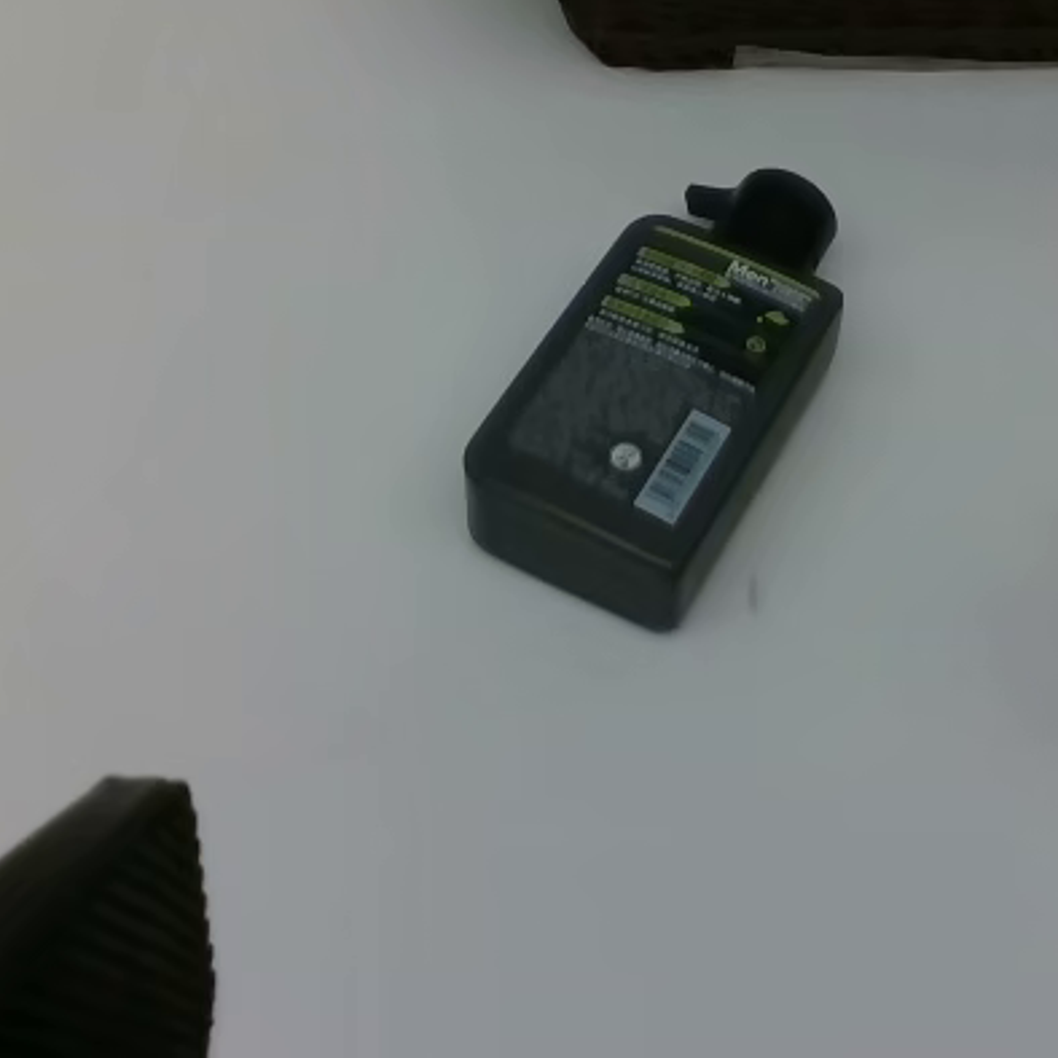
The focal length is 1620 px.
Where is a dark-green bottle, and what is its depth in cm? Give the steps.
Position in the image: (656, 409)
Edges: (563, 318), (781, 445)
Span in pixels = √((781 − 563)² + (445 − 318)²) = 252 px
True span ≈ 6.5 cm
Distance from the camera = focal length × true span / span in pixels = 1620 × 6.5 / 252 = 41.8 cm
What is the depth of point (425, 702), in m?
0.40
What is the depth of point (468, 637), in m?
0.41
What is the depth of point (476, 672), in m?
0.40
